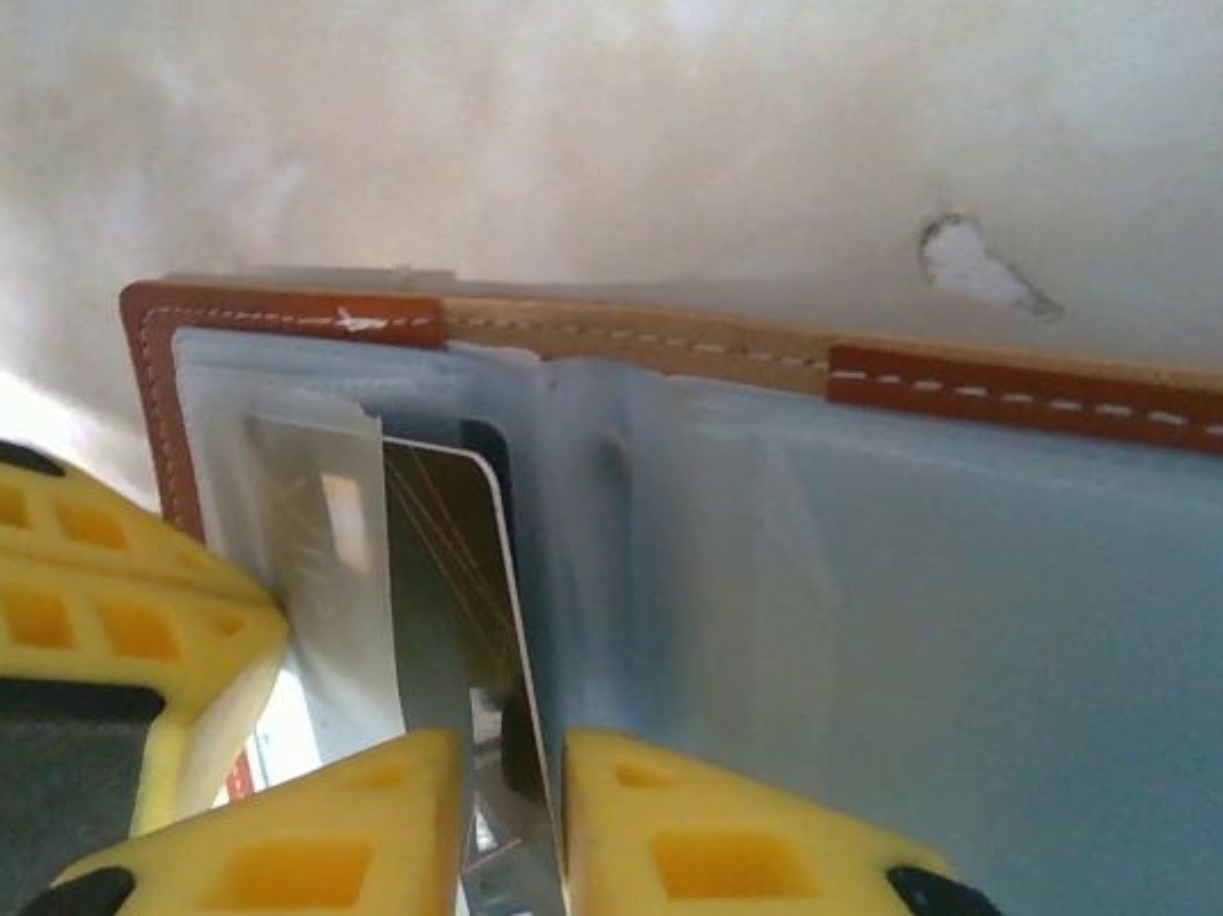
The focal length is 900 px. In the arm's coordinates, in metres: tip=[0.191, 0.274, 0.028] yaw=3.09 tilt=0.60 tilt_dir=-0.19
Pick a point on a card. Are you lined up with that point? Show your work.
Card: at (463, 562)
Going straight down, the gripper lands at: (536, 746)
Gap right in the picture ≈ -0.011 m
Gap up in the picture ≈ 0.019 m
Picture right, in the arm's axes = (cos(yaw), sin(yaw)) = (cos(3.09), sin(3.09)) = (-0.999, 0.052)
Picture up, in the arm's axes = (-sin(yaw), cos(yaw)) = (-0.052, -0.999)
Move = gap right × picture right + gap up × picture up = -0.011 × (-0.999, 0.052) + 0.019 × (-0.052, -0.999) = (0.010, -0.020) m
New position = tip + move = (0.191, 0.274) + (0.010, -0.020) = (0.201, 0.254) m
Length of the move = √(0.010² + (-0.020)²) = 0.022 m
Lined up (within 0.02 m)? 0.022 ≥ 0.02, so no
